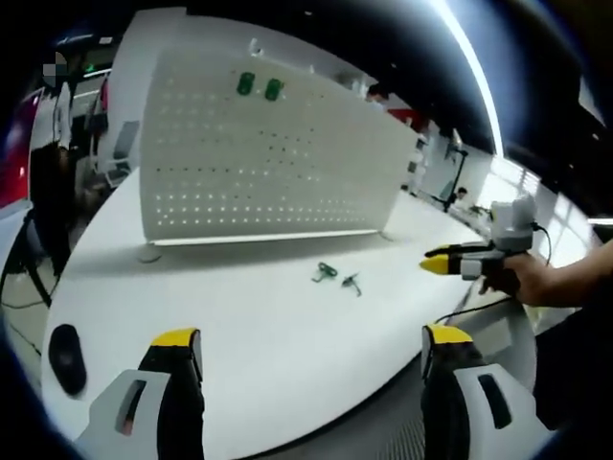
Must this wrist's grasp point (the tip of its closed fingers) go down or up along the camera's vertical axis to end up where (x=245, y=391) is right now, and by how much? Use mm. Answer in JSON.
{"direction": "down", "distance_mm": 123}

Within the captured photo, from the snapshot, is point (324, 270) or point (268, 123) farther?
point (324, 270)

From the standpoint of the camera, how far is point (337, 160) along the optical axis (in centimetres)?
44.9

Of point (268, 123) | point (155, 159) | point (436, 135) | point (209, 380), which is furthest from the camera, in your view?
point (436, 135)

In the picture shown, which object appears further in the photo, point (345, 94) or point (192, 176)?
point (345, 94)

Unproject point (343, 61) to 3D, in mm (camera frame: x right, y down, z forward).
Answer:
(542, -2781, 2363)

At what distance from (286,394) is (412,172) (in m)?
4.36

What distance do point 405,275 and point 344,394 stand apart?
1.199 feet

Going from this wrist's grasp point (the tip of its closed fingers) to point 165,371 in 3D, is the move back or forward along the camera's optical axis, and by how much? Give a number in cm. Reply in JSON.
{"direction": "back", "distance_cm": 6.9}

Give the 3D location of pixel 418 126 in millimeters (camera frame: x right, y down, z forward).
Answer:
(2322, -2328, 3459)

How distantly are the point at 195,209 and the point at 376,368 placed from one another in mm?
405

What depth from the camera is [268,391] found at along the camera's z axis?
0.18m

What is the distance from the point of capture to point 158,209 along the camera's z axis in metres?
0.30

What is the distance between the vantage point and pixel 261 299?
0.30 meters

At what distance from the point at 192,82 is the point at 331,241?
0.48m

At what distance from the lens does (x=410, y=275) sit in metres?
0.48

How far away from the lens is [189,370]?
0.06 metres

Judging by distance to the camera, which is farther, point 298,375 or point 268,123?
point 268,123

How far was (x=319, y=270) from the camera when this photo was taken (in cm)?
41.3

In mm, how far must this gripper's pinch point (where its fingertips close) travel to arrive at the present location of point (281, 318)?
177

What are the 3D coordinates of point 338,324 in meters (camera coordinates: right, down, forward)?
(0.045, 0.140, 0.296)

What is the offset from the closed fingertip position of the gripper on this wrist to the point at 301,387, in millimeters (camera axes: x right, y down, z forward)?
(-7, 129, 66)

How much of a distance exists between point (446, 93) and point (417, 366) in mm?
4230

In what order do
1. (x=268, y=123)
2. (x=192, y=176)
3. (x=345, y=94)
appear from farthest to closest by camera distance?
1. (x=345, y=94)
2. (x=268, y=123)
3. (x=192, y=176)

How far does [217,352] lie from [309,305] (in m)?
0.17

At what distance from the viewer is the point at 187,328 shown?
0.21 m

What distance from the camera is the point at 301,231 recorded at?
510 mm
